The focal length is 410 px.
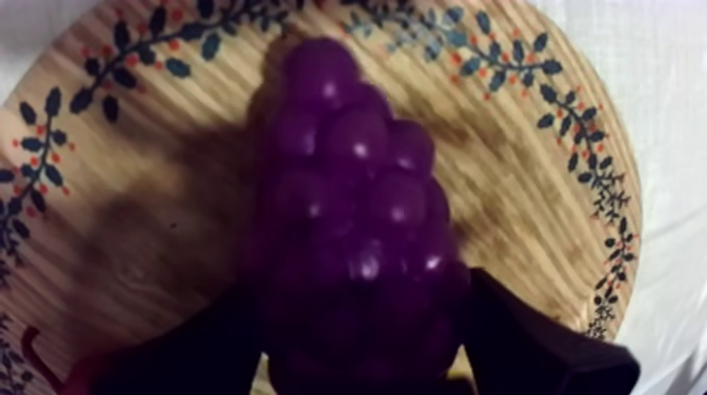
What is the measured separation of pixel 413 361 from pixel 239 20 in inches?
4.08

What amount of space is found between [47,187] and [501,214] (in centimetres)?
16.4

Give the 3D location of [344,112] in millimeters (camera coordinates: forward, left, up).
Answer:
(96, 2, 21)

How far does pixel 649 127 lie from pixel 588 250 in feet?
0.240

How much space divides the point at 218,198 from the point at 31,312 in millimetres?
92

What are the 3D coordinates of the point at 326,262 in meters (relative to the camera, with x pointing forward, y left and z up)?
(0.094, 0.006, -0.014)

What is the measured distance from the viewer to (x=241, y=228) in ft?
0.429

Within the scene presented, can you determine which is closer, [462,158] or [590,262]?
[462,158]

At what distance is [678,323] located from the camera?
24.5 centimetres

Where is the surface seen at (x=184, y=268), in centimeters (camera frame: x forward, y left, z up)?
(13.1, 5.8, -2.3)

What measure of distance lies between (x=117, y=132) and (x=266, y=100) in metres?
0.047

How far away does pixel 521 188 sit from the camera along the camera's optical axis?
0.488ft

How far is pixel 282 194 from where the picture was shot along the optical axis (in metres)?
0.095

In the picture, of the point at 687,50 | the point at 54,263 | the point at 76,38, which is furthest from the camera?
the point at 687,50

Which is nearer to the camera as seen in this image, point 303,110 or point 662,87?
point 303,110

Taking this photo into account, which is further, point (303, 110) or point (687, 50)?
point (687, 50)

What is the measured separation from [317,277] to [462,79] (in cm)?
7.9

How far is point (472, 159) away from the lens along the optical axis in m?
0.140

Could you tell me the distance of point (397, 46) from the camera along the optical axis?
0.116 m

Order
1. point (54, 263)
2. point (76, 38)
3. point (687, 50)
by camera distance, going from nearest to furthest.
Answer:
point (76, 38)
point (54, 263)
point (687, 50)

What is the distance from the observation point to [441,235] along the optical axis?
4.04 inches

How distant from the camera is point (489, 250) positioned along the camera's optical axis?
0.158 metres

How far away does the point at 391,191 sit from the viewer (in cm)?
9.5
